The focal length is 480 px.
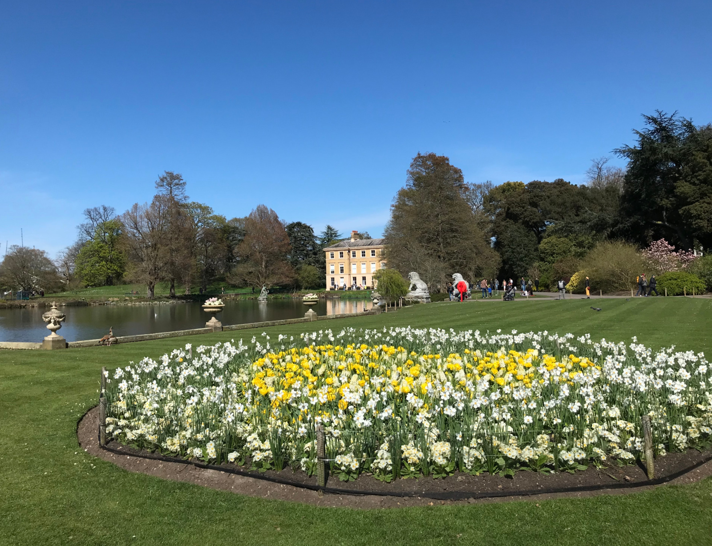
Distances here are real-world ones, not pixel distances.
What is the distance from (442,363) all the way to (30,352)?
1106 cm

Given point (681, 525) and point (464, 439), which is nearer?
point (681, 525)

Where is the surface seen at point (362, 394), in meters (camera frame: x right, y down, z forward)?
(0.07, 1.38, 5.40)

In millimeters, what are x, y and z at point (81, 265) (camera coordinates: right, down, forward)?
(-37162, -1025, 64625)

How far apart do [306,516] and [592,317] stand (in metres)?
14.9

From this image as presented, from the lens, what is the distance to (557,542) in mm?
3365

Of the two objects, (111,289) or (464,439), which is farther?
(111,289)

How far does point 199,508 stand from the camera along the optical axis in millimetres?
4055

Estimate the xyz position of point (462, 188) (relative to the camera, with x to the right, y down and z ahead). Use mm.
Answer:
(11207, -8881, 50375)

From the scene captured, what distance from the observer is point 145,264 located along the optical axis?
50688 mm

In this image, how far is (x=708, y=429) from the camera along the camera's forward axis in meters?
4.70

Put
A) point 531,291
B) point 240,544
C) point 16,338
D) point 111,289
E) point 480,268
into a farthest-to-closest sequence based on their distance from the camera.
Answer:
point 111,289
point 480,268
point 531,291
point 16,338
point 240,544

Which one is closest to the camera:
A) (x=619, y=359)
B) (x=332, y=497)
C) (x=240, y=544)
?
(x=240, y=544)

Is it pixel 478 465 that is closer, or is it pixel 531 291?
pixel 478 465

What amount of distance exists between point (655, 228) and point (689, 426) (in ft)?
127

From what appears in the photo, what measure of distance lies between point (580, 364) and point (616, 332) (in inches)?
272

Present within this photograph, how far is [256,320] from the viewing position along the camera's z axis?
94.0 feet

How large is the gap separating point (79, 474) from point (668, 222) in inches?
1624

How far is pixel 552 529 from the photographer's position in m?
3.53

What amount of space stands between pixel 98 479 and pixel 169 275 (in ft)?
168

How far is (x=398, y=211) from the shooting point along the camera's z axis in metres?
49.2

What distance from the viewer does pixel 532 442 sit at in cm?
446

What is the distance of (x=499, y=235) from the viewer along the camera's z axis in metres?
59.2
